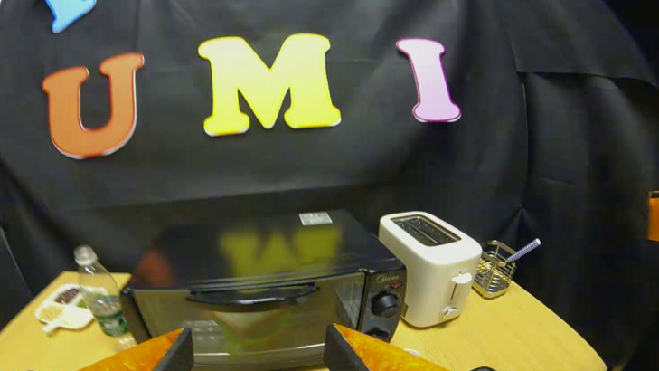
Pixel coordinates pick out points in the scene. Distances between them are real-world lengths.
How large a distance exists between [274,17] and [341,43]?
0.599ft

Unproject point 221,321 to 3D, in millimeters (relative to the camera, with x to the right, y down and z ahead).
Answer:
(-112, 169, 265)

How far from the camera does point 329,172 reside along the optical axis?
706 millimetres

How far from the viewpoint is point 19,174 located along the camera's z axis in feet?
1.438

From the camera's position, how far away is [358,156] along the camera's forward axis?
2.366ft

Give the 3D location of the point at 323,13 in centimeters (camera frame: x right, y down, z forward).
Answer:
(1.5, -50.9, 63.2)

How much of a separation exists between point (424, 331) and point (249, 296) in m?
0.321

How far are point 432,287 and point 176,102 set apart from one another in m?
0.663

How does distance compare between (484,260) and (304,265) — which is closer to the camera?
(304,265)

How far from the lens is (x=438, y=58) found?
2.399 feet

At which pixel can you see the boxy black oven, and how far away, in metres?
[267, 298], 0.248 metres

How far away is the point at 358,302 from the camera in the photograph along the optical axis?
0.295 m

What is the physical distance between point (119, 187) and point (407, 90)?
31.31 inches

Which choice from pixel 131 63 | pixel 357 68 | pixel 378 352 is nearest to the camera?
pixel 378 352

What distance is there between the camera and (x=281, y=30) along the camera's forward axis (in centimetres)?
61.5

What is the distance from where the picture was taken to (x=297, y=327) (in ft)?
0.955

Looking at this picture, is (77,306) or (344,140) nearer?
(77,306)

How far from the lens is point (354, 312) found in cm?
29.8
